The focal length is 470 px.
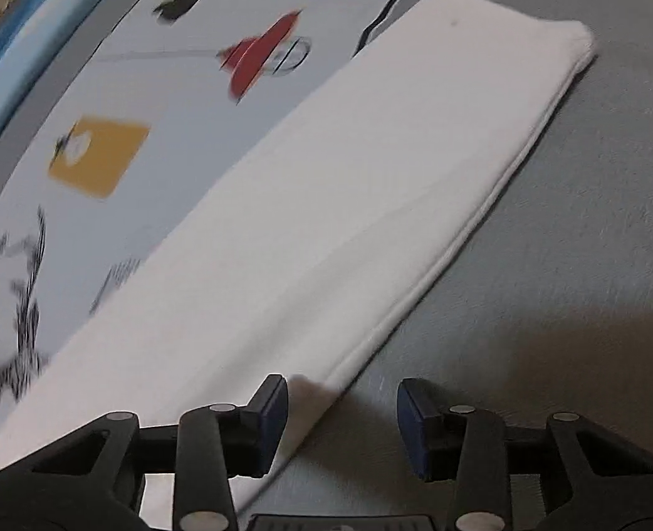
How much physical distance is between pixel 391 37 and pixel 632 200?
0.16 metres

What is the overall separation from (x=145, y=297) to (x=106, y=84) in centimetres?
23.9

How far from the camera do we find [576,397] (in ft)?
0.46

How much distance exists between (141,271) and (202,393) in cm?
8.5

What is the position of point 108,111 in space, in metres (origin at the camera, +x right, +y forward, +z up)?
(-0.177, 0.337, 0.125)

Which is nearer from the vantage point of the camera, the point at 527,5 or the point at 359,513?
the point at 359,513

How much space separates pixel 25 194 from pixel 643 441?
0.45m

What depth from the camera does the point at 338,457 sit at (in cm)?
16.5

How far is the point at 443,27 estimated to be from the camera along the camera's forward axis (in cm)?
22.9

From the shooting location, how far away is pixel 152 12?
39.3 centimetres

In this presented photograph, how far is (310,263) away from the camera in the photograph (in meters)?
0.20

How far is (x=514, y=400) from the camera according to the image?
0.487ft

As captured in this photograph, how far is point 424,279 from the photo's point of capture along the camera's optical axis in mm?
180

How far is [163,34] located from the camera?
0.36 m

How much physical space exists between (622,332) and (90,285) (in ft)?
0.90

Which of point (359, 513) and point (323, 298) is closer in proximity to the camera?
point (359, 513)

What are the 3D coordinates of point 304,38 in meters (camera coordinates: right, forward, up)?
(-0.015, 0.276, 0.145)

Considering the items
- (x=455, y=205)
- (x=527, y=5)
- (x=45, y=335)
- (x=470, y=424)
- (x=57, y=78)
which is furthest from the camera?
(x=57, y=78)

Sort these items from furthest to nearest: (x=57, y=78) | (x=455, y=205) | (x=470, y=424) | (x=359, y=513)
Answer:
(x=57, y=78) > (x=455, y=205) > (x=359, y=513) > (x=470, y=424)

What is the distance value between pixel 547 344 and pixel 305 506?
10.8cm

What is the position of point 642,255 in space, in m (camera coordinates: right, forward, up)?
(0.120, 0.149, 0.005)

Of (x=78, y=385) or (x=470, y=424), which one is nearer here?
(x=470, y=424)

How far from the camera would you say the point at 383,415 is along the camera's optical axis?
16.5cm
